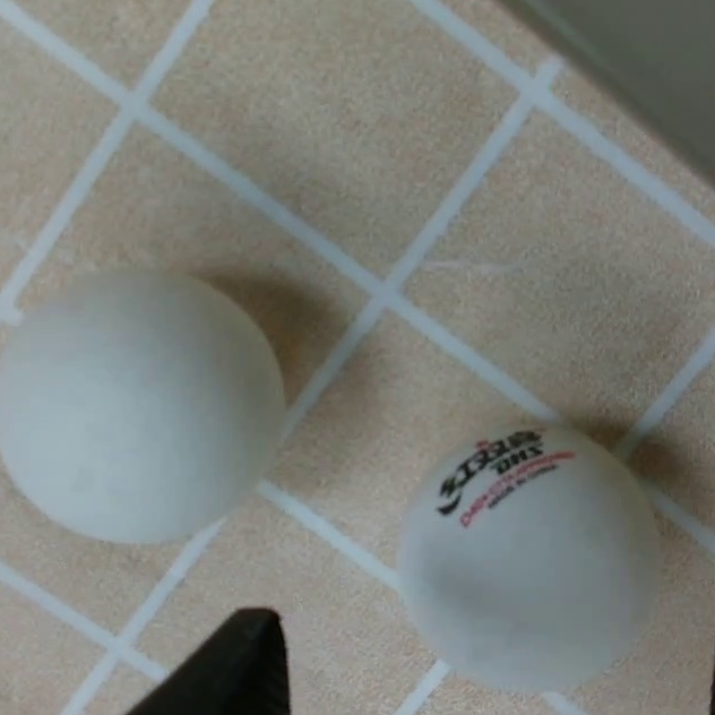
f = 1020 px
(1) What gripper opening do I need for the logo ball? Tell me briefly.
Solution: Around 3.7 centimetres across.
